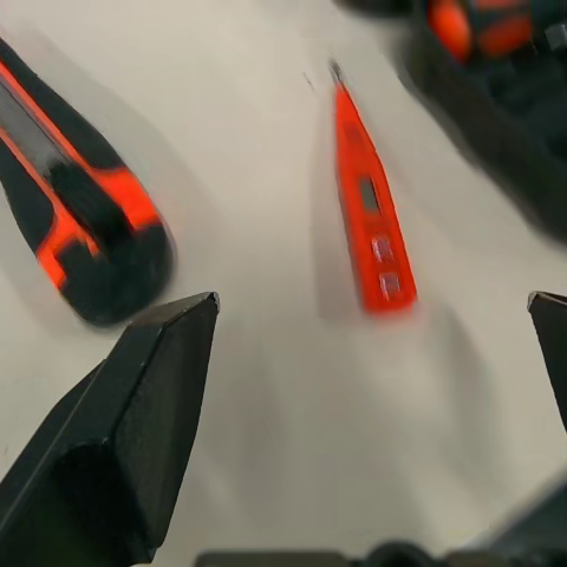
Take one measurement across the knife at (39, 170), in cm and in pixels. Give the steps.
Actual size ≈ 3.6 cm
Opposite edges: (5, 192), (100, 132)
Size in pixels = √((100 - 5)² + (192 - 132)²) = 112 px
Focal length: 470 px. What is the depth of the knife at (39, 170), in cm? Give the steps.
Distance from the camera = focal length × actual size / size in pixels = 470 × 3.6 / 112 = 15.1 cm
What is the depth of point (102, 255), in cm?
13.8
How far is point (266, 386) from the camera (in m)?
0.14
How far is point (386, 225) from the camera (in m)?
0.16
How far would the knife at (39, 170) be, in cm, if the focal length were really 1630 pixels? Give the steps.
Distance from the camera = focal length × actual size / size in pixels = 1630 × 3.6 / 112 = 52.4 cm
